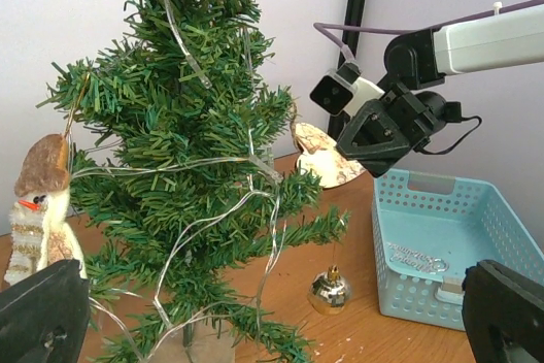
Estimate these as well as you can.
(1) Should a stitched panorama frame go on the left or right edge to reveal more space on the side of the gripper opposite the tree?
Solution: Right
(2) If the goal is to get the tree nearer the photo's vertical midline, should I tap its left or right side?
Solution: Left
